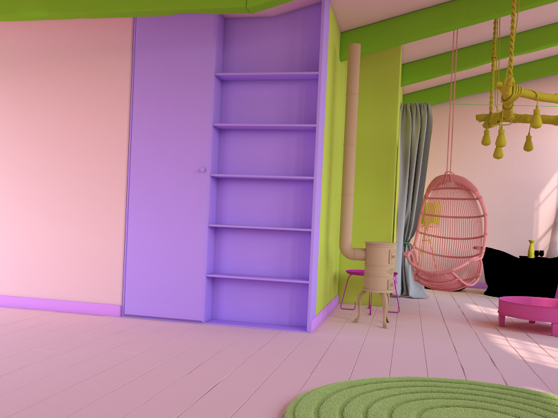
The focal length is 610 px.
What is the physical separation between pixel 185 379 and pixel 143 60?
3.35 metres

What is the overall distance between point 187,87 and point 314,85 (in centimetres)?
119

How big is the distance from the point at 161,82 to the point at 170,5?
0.97 meters

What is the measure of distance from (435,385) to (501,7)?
14.3ft

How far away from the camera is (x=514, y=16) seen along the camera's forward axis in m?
5.70

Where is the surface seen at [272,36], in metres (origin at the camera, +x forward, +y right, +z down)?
(5.86, -0.06, -1.64)

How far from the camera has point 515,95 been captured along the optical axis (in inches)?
221

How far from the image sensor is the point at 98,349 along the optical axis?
4.41 m

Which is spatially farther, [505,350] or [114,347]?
[505,350]

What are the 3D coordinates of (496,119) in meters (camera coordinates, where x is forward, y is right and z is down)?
(6.62, 2.32, -0.95)

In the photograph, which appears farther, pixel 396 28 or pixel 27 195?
pixel 396 28

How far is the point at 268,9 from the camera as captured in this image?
568cm

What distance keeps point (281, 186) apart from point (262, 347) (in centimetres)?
167

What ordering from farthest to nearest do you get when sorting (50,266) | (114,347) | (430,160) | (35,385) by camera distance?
(430,160) → (50,266) → (114,347) → (35,385)

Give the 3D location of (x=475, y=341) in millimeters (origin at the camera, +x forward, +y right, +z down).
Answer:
(5479, 1757, 1185)

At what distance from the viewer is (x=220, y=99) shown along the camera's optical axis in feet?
19.4

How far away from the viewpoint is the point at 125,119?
5.89 m

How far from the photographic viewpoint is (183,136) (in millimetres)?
5743

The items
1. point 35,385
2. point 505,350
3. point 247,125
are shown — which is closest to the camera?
point 35,385

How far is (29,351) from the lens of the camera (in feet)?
13.9

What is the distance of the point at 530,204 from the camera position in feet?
33.7

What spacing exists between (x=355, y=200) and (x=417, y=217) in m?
1.61

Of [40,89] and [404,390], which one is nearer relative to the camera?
[404,390]
